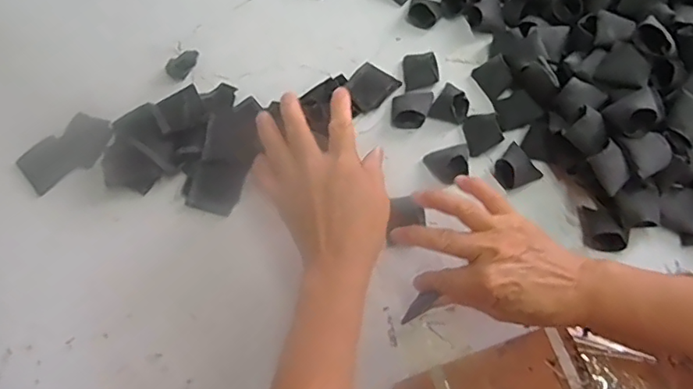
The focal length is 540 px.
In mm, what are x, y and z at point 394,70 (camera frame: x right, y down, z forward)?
(53, -135, 573)

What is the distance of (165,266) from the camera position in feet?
1.738

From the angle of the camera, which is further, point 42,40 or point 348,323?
point 42,40

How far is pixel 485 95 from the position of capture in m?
0.546

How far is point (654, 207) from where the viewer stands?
44.4 cm

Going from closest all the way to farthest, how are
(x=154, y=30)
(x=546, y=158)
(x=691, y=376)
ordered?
(x=691, y=376) < (x=546, y=158) < (x=154, y=30)

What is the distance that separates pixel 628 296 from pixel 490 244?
0.100 meters

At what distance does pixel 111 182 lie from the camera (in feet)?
1.843

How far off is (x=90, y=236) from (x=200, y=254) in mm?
110

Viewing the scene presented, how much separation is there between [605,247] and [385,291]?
0.669 ft

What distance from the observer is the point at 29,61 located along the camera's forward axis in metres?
0.655

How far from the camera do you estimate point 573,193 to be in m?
0.489

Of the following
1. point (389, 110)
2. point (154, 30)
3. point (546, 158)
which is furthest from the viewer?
point (154, 30)

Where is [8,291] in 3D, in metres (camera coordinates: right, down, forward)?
(-0.307, 0.087, 0.543)

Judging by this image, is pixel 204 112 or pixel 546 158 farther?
pixel 204 112

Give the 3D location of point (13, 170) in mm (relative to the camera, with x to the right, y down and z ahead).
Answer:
(-332, -26, 590)

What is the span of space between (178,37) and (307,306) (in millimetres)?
408

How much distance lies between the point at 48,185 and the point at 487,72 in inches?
18.01

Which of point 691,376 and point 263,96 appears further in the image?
point 263,96

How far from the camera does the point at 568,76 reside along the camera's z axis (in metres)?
0.487

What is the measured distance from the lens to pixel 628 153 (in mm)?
433

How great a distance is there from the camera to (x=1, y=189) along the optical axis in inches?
22.93

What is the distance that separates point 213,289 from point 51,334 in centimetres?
14.3
